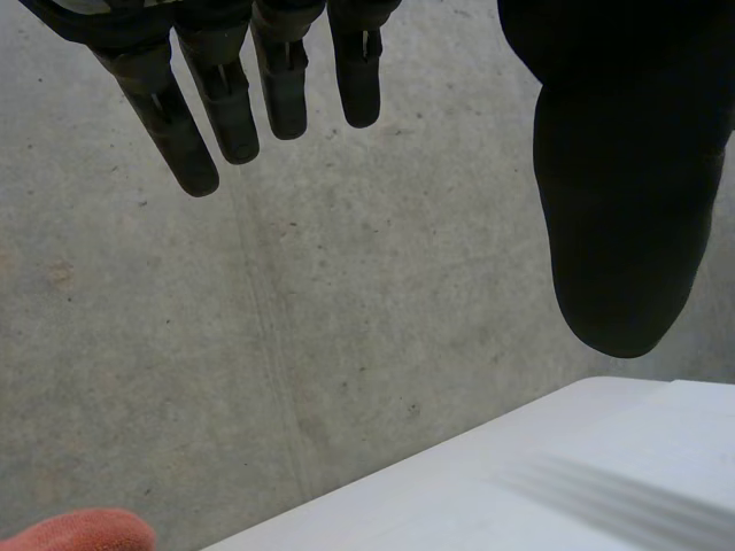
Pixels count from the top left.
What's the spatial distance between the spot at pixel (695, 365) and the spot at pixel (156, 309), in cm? 125.2 centimeters.
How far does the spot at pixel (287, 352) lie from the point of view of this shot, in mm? 702 millimeters.
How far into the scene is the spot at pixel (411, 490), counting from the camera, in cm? 63.6 centimeters.
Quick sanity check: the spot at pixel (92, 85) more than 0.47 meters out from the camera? Yes.
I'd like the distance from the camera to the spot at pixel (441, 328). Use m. 0.826 meters.
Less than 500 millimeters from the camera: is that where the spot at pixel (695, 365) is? No.
